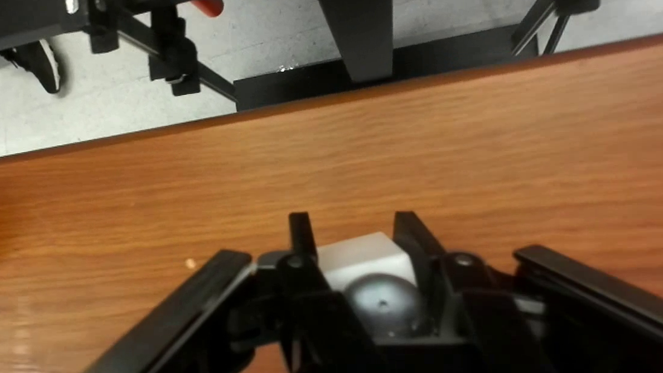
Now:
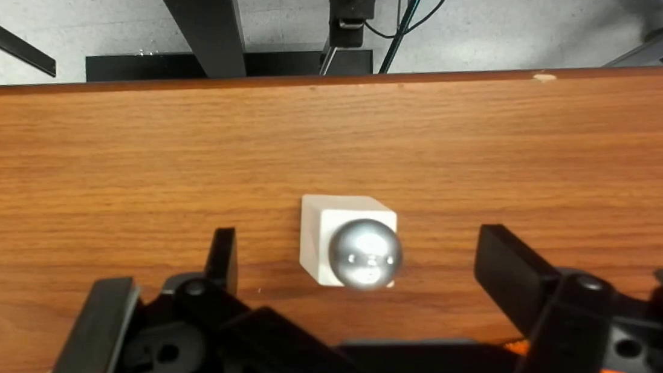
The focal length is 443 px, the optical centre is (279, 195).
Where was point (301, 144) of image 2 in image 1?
[569, 130]
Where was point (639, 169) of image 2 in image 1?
out of view
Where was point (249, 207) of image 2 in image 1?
[509, 207]
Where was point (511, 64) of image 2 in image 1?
out of view
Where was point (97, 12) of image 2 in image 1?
[239, 38]
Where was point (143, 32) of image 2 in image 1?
[282, 49]
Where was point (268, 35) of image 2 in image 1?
[409, 28]
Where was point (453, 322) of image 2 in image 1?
out of view
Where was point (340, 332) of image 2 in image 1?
hidden
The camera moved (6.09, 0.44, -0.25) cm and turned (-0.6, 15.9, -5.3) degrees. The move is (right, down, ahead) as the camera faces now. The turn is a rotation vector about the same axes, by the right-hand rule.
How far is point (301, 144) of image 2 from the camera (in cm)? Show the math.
In image 1: (569, 130)
Lens distortion: small
With the camera's turn undone = (569, 130) rotated by (0.6, -15.9, 5.3) degrees = (422, 152)
Disparity in x = 422 - 301 = 121 px
Pixels from centre = 422 - 279 = 143 px
Depth = (focal length * move right - pixels from centre * move ahead) / disparity = (443 * 6.09 - 143 * (-0.25)) / 121 = (2697.87 - (-35.75)) / 121 = 2733.62 / 121 = 22.6 cm
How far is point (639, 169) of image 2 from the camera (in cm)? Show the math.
In image 1: out of view, so can't triangulate
Estimated depth ≈ 23.3 cm
